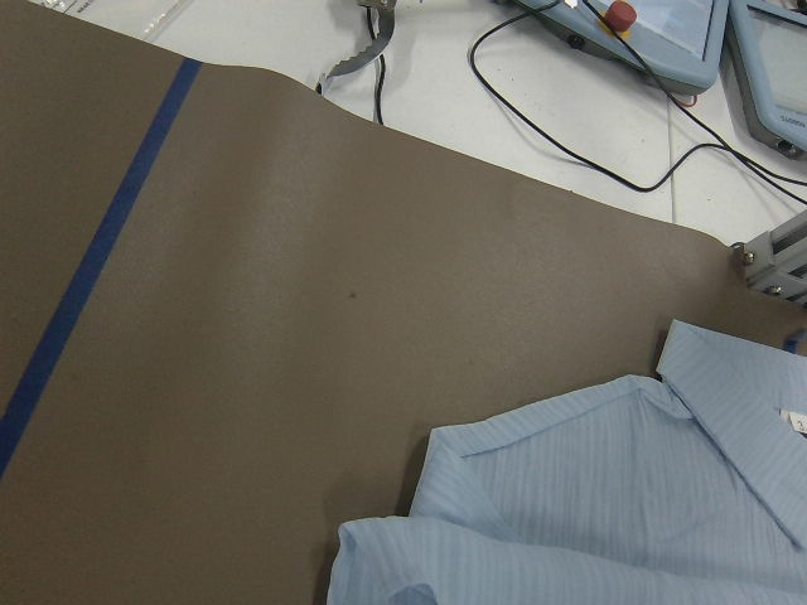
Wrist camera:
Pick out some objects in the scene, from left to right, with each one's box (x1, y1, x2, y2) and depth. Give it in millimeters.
gray serrated metal part: [319, 0, 396, 93], 489 mm
light blue striped shirt: [328, 321, 807, 605], 312 mm

